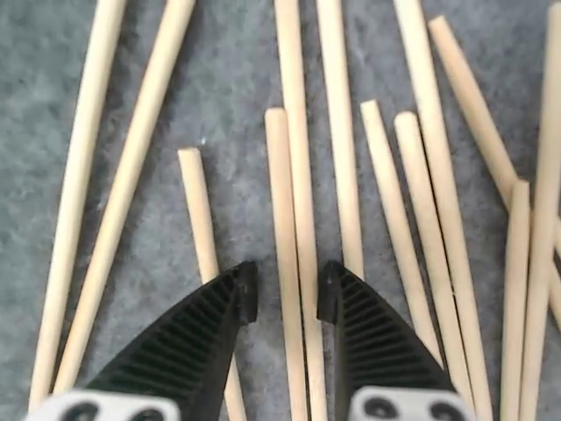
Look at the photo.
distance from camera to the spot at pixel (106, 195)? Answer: Close to 108 millimetres.
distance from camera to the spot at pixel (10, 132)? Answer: Close to 101 millimetres.
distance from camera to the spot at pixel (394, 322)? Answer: Close to 98 millimetres.
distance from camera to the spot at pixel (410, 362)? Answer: Close to 87 millimetres.
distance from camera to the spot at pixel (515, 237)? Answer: Close to 115 millimetres.
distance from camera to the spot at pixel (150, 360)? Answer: Close to 87 millimetres.
